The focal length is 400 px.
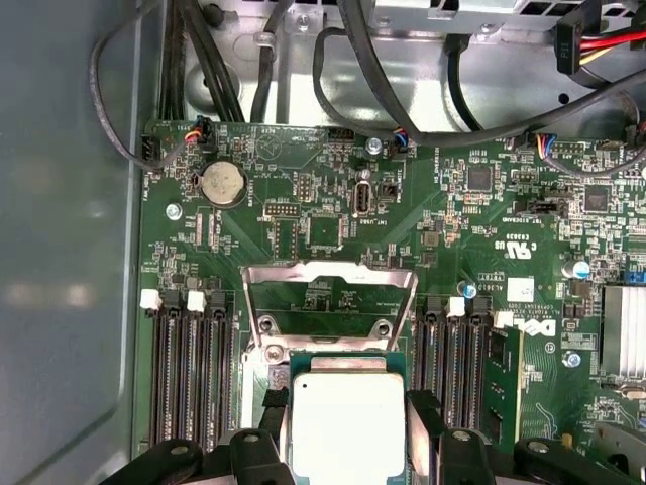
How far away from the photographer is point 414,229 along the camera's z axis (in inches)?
7.51

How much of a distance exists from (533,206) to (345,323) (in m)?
0.10

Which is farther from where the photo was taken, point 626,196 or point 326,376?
point 626,196

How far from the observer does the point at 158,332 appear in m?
0.19

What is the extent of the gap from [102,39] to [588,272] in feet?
0.77

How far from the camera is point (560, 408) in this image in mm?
191

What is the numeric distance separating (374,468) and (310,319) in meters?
0.07

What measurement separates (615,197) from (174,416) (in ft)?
0.78

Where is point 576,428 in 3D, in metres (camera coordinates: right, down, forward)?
(0.123, 0.088, 0.191)

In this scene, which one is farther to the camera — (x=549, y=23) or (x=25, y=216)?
(x=549, y=23)

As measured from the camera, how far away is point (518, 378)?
6.20 inches

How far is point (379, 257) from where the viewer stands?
0.625ft

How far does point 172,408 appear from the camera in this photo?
0.19 meters

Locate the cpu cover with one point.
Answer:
[333,270]

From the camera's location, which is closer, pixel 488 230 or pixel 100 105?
pixel 100 105

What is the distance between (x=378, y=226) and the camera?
19.1 cm

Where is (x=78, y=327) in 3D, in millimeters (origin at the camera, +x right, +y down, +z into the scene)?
(-92, 30, 149)

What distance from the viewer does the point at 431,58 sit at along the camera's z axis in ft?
0.67
